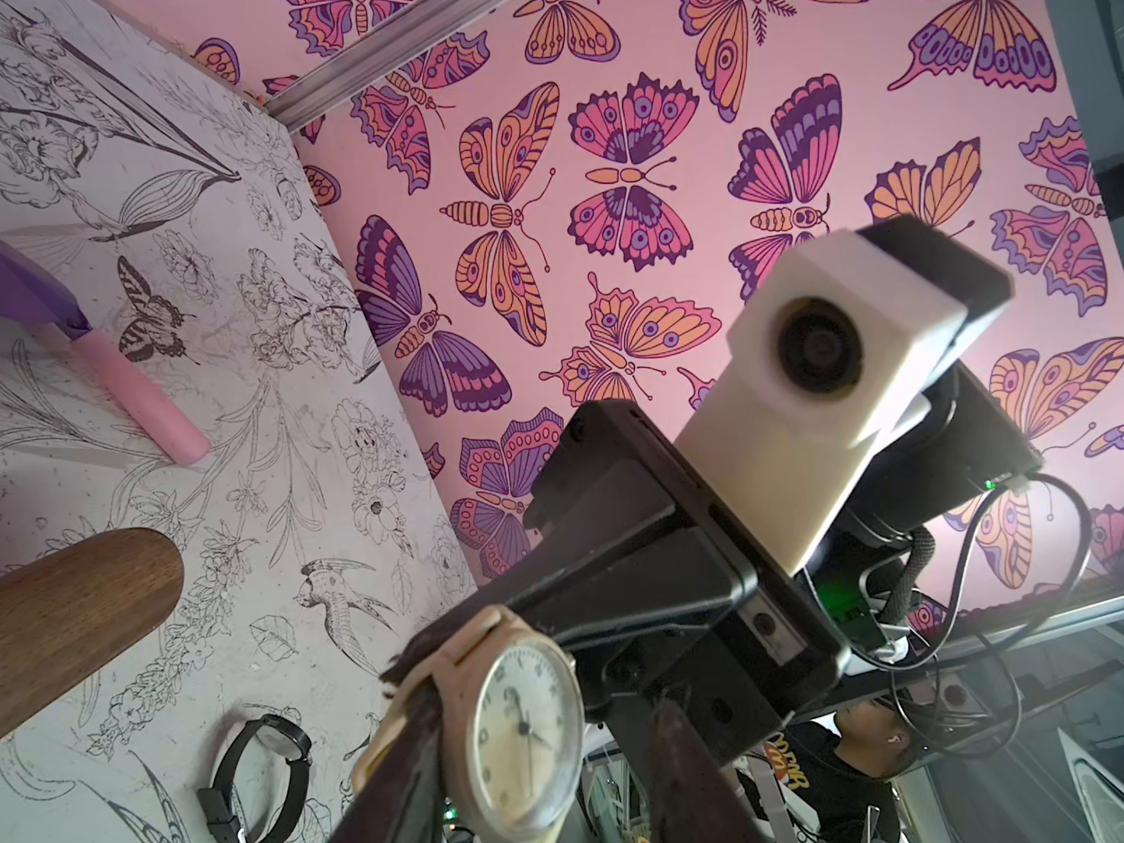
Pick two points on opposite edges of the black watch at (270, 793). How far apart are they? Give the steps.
Physical span ≈ 6.6 cm
Edges: (221, 759), (300, 814)
Apparent span = √((300 - 221)² + (814 - 759)²) = 96 px
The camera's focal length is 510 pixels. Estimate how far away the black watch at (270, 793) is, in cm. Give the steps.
Distance = focal length · physical span / apparent span = 510 · 6.6 / 96 = 35.1 cm
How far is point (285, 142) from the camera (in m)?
0.720
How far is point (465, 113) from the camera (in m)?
0.730
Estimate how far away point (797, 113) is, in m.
0.663
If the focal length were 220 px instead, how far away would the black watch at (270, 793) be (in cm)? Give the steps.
Distance = focal length · physical span / apparent span = 220 · 6.6 / 96 = 15.1 cm
